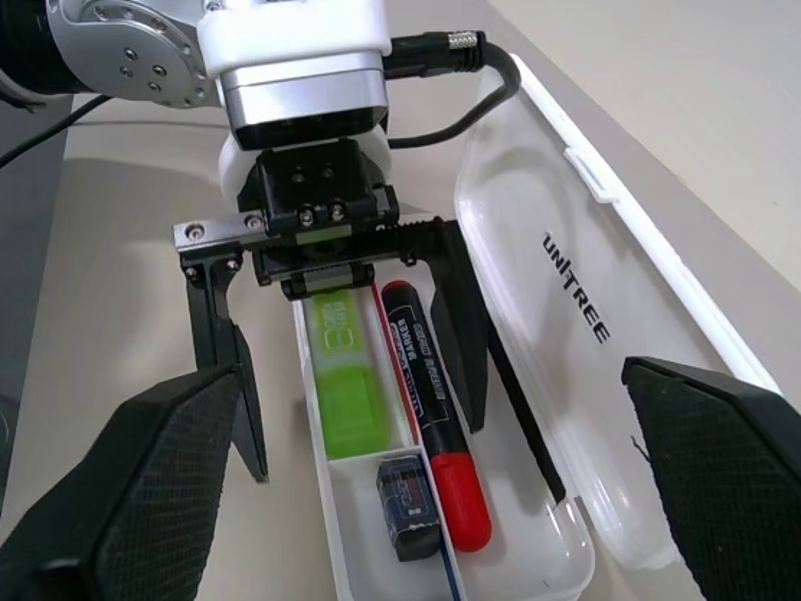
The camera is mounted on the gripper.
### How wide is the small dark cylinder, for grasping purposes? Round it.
2 cm.

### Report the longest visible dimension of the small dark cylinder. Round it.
4 cm.

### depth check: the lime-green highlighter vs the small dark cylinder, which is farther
The lime-green highlighter.

